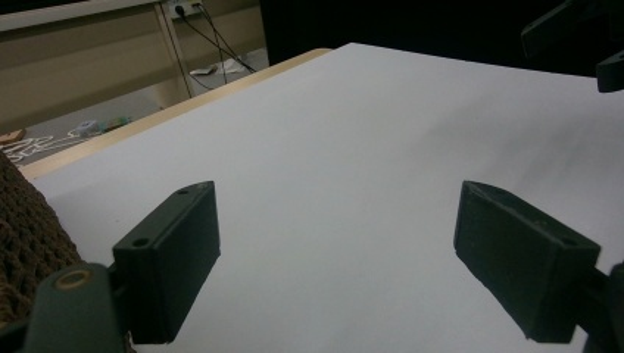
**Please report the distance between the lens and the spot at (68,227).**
296 millimeters.

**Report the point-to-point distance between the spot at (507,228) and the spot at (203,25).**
1716 millimeters.

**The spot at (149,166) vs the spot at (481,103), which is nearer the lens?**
The spot at (149,166).

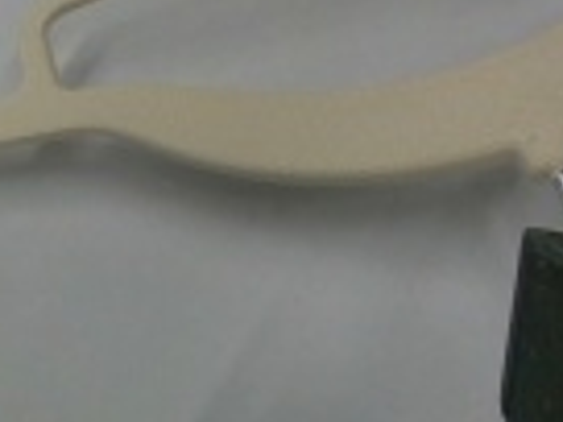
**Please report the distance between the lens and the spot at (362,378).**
145 millimeters.

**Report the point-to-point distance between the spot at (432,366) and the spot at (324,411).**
18 millimeters.

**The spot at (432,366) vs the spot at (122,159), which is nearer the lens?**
The spot at (432,366).

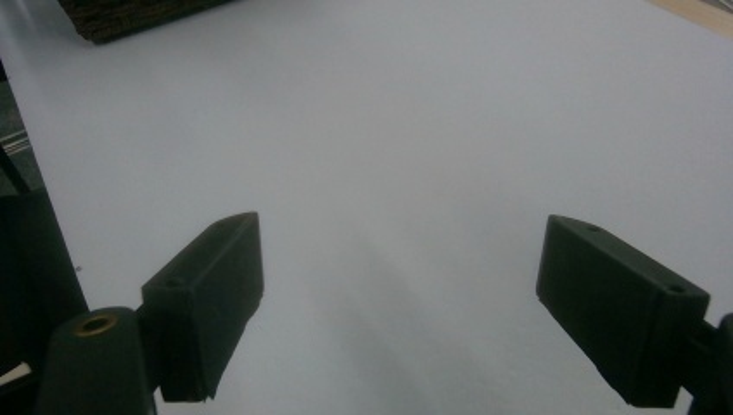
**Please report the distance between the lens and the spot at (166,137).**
251 millimeters.

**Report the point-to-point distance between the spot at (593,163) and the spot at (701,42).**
190 millimeters.

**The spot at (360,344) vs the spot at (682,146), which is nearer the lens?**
The spot at (360,344).

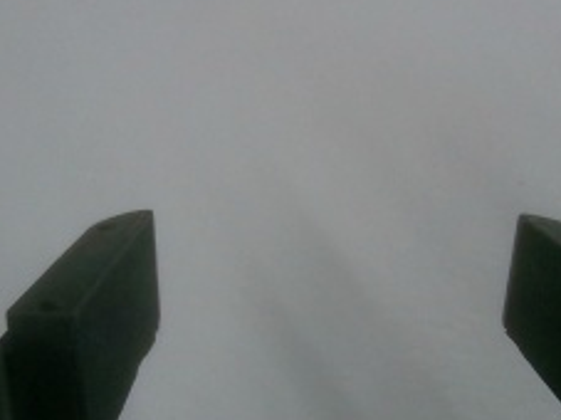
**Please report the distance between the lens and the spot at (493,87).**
221 millimeters.

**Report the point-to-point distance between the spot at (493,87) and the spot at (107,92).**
158 millimeters.

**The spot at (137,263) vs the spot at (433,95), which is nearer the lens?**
The spot at (137,263).

